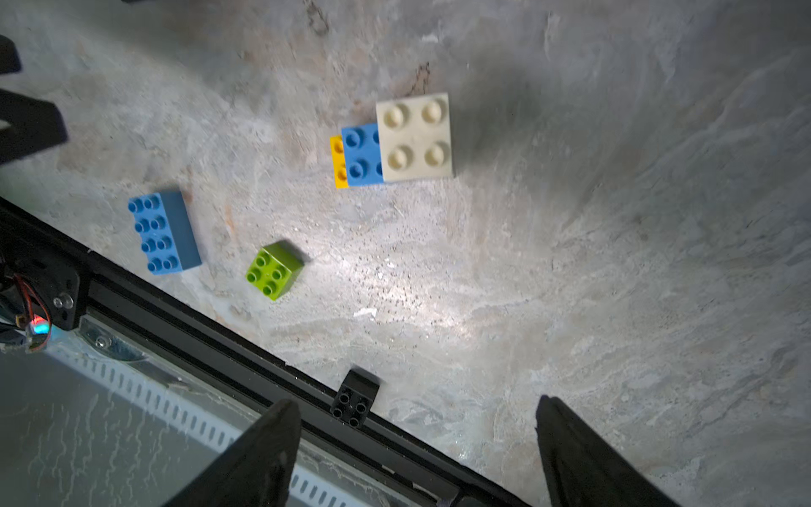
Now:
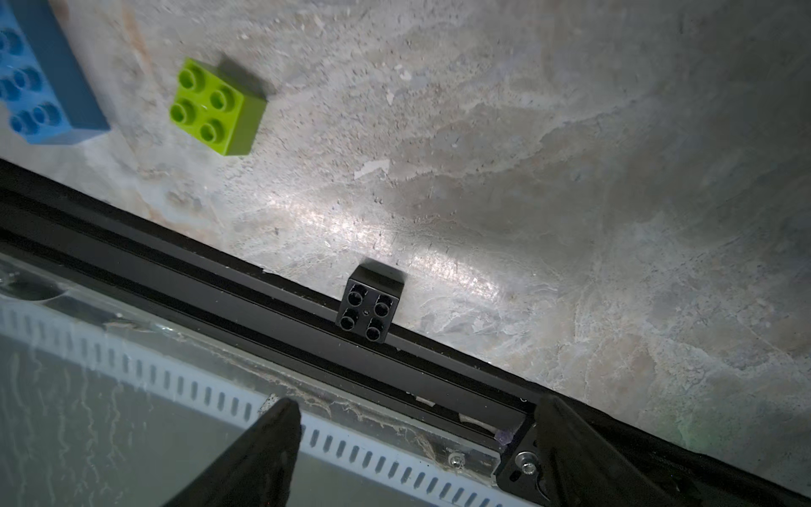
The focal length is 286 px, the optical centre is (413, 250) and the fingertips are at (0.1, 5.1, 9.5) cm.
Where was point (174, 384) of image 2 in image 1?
[207, 432]
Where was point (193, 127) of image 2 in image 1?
[258, 283]
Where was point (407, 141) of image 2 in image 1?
[388, 300]
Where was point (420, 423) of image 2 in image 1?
[383, 486]
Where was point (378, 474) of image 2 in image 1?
out of view
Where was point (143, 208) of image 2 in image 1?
[212, 312]
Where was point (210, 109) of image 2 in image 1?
[270, 276]
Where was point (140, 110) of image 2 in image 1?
[223, 257]
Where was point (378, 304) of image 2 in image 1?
[359, 403]
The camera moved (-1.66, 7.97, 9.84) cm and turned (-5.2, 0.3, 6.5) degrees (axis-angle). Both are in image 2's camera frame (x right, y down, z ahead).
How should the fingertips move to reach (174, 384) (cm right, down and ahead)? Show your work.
Same point in image 1: (207, 432)
Lens distortion: small
Corrected for the turn = (207, 432) rotated by (5.2, -0.3, -6.5) degrees = (235, 419)
Disparity in x = 235 - 174 = 61 px
Pixels from centre = 235 - 413 = -178 px
Depth = (focal length * move right - pixels from centre * move ahead) / disparity = (286 * (-1.66) - (-178) * 9.84) / 61 = (-474.76 - (-1751.52)) / 61 = 1276.76 / 61 = 20.9 cm
Right of the camera: about -17.6 cm
Down from the camera: about 9.2 cm
Offset = (right, down, depth) - fingertips = (-17.6, 9.2, 20.9) - (0.1, 5.1, 9.5) = (-17.7, 4.1, 11.4) cm
Between the fingers? no
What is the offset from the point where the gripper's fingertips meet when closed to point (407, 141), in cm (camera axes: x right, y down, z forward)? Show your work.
Same point in image 1: (388, 300)
Lens distortion: small, but non-square pixels can throw off triangulation
Estimated depth: about 16.4 cm
Right of the camera: about -0.3 cm
Down from the camera: about -5.8 cm
Offset = (right, down, depth) - fingertips = (-0.3, -5.8, 16.4) - (0.1, 5.1, 9.5) = (-0.4, -10.9, 6.9) cm
Between the fingers? no
